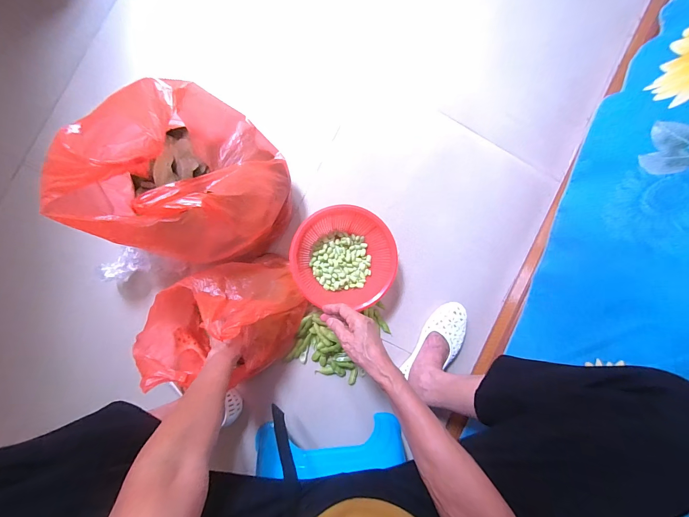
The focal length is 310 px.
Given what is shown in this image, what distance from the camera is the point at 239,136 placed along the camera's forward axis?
529mm

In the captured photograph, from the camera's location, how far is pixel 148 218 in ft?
1.378

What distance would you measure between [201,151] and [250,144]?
8.1 cm

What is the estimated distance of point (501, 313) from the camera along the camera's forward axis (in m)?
0.680

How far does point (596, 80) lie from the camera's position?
72.5cm

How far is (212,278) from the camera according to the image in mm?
511

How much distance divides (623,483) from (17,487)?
1.829 feet

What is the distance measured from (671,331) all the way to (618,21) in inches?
31.36

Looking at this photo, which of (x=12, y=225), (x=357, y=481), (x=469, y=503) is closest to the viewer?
(x=469, y=503)

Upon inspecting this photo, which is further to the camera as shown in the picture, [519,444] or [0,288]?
[0,288]

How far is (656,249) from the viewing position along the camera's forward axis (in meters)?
0.410

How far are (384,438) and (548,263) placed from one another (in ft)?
1.457

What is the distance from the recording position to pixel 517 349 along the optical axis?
58.0cm

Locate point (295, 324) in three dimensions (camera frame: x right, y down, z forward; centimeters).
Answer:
(-9.8, 13.2, 62.4)

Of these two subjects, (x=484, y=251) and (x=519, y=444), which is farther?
(x=484, y=251)

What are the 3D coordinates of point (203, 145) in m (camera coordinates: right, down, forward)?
(-0.227, -0.181, 0.500)

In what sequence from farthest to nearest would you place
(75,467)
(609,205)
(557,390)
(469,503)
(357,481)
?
(609,205)
(357,481)
(557,390)
(469,503)
(75,467)

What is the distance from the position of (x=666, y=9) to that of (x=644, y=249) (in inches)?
22.48

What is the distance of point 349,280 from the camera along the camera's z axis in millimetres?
634

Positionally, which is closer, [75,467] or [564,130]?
[75,467]

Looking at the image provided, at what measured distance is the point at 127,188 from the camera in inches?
22.12

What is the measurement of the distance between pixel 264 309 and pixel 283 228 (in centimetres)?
18.7

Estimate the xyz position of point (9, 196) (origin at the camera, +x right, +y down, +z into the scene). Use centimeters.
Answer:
(-64.8, -12.0, 60.1)
